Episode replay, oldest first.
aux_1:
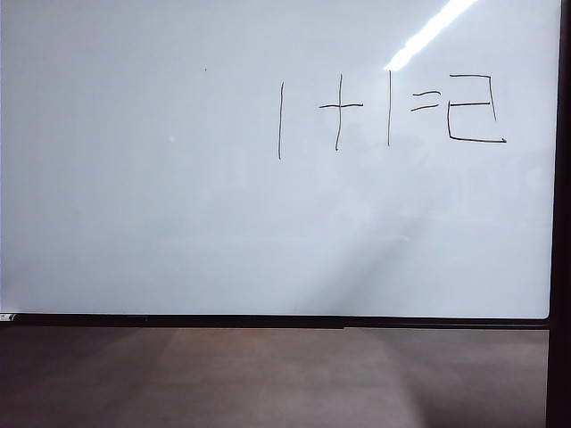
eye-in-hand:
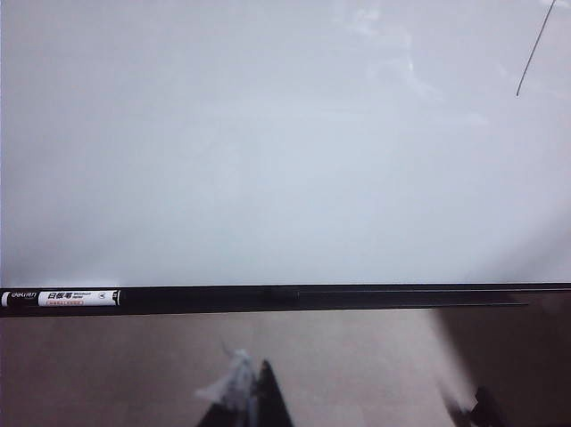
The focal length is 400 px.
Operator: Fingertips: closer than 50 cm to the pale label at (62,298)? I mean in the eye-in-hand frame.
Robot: Yes
